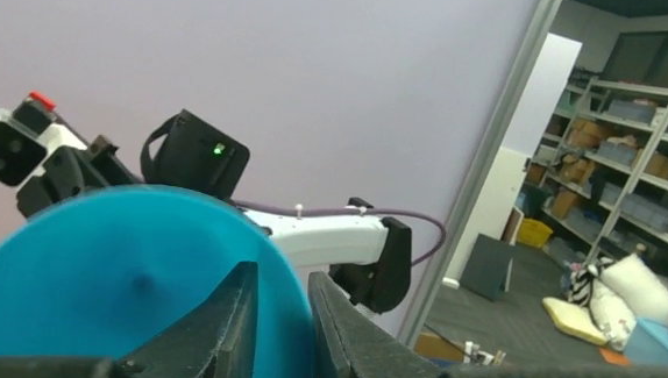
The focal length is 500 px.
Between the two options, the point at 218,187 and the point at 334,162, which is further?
the point at 334,162

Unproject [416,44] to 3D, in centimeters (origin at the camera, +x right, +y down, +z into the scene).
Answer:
(12.7, -22.7, 82.1)

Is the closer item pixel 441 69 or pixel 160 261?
pixel 160 261

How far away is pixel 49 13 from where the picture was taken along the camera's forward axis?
774 millimetres

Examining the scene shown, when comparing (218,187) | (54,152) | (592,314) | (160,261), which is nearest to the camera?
(160,261)

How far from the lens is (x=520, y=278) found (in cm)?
477.8

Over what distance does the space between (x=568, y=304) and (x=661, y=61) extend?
8.978 ft

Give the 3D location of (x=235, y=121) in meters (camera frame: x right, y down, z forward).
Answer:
(-0.167, -0.113, 0.838)

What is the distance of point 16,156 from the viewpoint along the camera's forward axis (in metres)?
0.330

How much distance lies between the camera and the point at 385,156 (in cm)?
86.9

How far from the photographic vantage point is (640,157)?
488.8cm

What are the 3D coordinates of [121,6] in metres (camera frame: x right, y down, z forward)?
(-0.339, -0.291, 0.779)

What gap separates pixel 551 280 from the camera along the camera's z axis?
5.007 meters

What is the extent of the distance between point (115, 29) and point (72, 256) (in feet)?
2.473

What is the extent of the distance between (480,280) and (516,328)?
0.488 metres

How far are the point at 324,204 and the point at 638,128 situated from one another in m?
5.011

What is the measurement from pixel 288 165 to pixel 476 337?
2863mm

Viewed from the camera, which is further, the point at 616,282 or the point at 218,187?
the point at 616,282

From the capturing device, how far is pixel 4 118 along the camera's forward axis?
319mm

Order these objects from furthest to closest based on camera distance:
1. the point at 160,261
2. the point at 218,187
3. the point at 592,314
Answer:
the point at 592,314 → the point at 218,187 → the point at 160,261

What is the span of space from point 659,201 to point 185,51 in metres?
5.035

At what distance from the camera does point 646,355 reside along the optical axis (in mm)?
3579

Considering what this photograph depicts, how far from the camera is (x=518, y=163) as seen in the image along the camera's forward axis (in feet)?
12.344
